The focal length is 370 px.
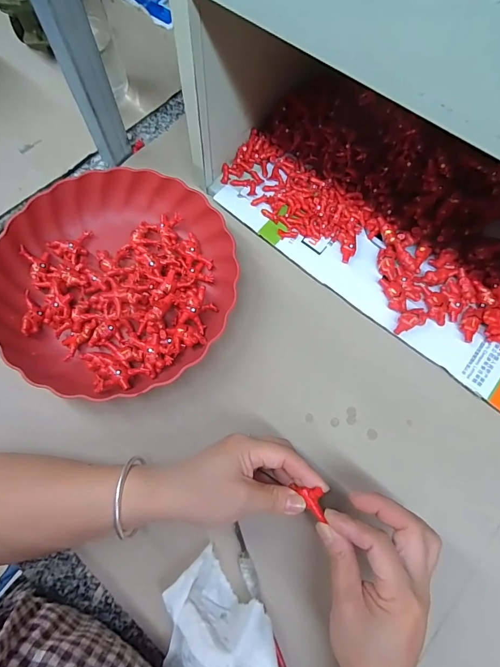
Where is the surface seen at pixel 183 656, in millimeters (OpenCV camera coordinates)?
(-57, 264, 311)

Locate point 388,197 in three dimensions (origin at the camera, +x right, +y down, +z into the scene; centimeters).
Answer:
(15.6, -15.7, 42.4)

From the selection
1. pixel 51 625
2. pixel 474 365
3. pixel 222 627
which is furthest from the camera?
pixel 474 365

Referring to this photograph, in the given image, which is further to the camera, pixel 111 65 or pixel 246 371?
pixel 111 65

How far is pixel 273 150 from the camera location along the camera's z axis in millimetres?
442

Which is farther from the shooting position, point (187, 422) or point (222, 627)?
point (187, 422)

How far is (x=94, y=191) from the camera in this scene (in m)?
0.415

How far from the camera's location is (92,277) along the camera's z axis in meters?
0.392

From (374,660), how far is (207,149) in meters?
0.448

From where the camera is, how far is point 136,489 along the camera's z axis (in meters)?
0.292

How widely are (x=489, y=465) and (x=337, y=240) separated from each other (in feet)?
0.895

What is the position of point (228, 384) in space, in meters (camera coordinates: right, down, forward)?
(-0.024, 0.052, 0.384)

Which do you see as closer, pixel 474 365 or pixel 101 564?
pixel 101 564

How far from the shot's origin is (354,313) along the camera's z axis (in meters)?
0.402

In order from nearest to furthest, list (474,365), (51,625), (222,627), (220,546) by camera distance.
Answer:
(51,625)
(222,627)
(220,546)
(474,365)

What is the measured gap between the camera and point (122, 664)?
0.811 feet

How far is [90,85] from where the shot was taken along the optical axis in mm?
352

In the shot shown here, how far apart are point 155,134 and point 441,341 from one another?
1.426 ft

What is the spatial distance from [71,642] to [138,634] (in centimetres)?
10.9

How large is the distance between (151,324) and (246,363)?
0.107 m

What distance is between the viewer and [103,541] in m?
0.338

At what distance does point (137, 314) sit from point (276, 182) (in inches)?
8.94

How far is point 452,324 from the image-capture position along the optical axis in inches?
15.65
